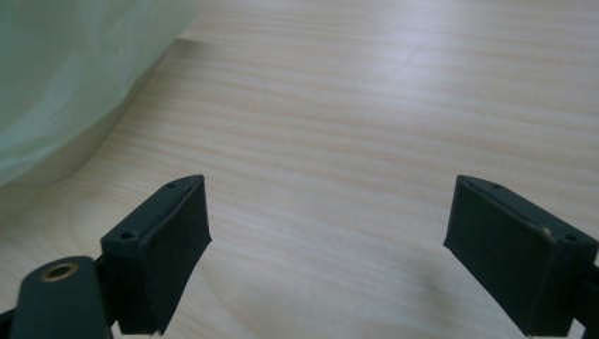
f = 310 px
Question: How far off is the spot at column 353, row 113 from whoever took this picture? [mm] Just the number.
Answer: 166

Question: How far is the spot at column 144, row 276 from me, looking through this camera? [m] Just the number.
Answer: 0.06

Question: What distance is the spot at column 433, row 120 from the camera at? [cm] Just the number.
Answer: 16

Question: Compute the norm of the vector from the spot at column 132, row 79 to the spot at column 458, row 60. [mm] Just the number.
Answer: 194

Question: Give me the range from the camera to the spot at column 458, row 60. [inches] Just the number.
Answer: 7

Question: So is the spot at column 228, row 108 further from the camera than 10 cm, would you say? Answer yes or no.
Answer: yes

